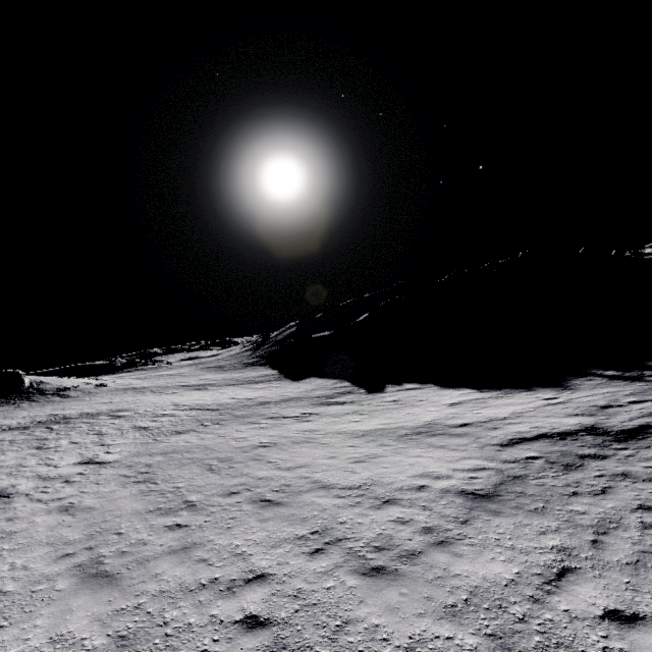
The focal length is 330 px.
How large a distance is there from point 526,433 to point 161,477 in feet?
47.2

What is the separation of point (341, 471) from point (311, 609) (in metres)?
5.99

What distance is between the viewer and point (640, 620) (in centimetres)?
501

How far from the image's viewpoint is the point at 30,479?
1263cm

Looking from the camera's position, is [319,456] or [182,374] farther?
[182,374]

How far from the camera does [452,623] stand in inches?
205

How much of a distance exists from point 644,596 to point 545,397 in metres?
13.7

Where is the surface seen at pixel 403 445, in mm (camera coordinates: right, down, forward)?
(3302, 5072, 13812)

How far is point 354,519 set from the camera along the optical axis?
27.7ft

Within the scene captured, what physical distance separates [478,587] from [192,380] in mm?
46545

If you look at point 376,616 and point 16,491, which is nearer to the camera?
point 376,616

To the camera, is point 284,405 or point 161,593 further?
point 284,405

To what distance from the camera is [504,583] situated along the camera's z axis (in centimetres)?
596

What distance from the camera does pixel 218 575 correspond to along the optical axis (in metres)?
6.68

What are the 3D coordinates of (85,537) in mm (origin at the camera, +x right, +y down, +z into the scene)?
(-6167, 5410, 8344)

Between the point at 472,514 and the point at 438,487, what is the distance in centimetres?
159

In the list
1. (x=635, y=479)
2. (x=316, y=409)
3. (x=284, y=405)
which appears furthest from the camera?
(x=284, y=405)

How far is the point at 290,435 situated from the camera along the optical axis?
1655 centimetres

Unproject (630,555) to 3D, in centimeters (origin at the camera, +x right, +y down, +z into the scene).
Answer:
(594, 448, 636)

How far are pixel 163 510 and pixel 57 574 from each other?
2.69 m

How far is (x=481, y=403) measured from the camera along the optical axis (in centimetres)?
1847

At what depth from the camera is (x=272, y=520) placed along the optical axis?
8.62 metres

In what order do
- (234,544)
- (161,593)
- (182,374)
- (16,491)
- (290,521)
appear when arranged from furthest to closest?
(182,374) > (16,491) > (290,521) > (234,544) > (161,593)
